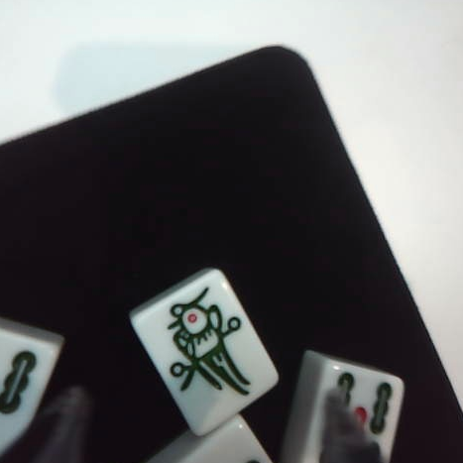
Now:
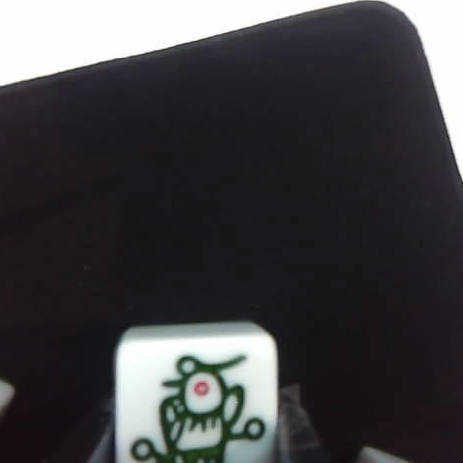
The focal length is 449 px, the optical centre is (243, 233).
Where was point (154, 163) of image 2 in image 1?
[137, 175]
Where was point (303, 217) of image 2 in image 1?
[244, 200]
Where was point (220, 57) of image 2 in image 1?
[173, 96]
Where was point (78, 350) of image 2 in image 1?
[103, 308]
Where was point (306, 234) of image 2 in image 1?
[248, 211]
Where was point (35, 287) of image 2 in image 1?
[67, 269]
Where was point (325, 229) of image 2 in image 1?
[260, 206]
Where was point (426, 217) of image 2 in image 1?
[328, 190]
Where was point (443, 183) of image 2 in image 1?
[336, 166]
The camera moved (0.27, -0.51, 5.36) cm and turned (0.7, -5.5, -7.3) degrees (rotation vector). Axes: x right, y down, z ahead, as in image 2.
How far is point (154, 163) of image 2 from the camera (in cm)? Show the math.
Match in image 1: (137, 175)
Lens distortion: small
Without the rotation = (137, 175) rotated by (-0.7, 5.5, 7.3) degrees = (189, 171)
Disparity in x = 189 - 154 = 35 px
Pixels from centre = 189 - 243 = -54 px
Depth = (focal length * move right - pixels from centre * move ahead) / disparity = (449 * 0.27 - (-54) * 5.36) / 35 = (121.23 - (-289.44)) / 35 = 410.67 / 35 = 11.7 cm
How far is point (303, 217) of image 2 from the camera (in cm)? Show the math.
Match in image 1: (244, 200)
Lens distortion: small
Without the rotation = (244, 200) rotated by (-0.7, 5.5, 7.3) degrees = (291, 208)
Disparity in x = 291 - 303 = -12 px
Pixels from centre = 291 - 243 = 48 px
Depth = (focal length * move right - pixels from centre * move ahead) / disparity = (449 * 0.27 - 48 * 5.36) / (-12) = (121.23 - 257.28) / (-12) = -136.05 / (-12) = 11.3 cm
